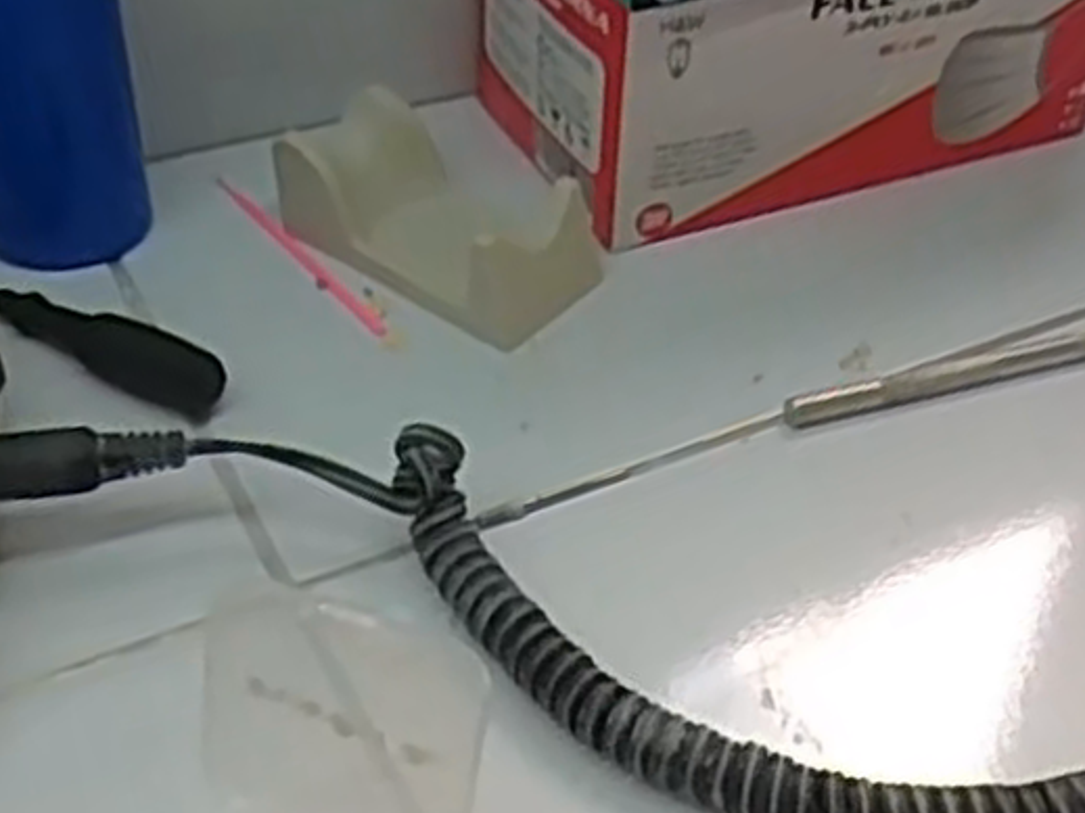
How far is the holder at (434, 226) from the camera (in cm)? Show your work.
Edge pixels: (281, 138), (590, 291)
Actual size ≈ 10.5 cm
Size in pixels = √((590 - 281)² + (291 - 138)²) = 345 px
Focal length ≈ 1510 px
Depth = focal length · actual size / size in pixels = 1510 · 10.5 / 345 = 46.0 cm
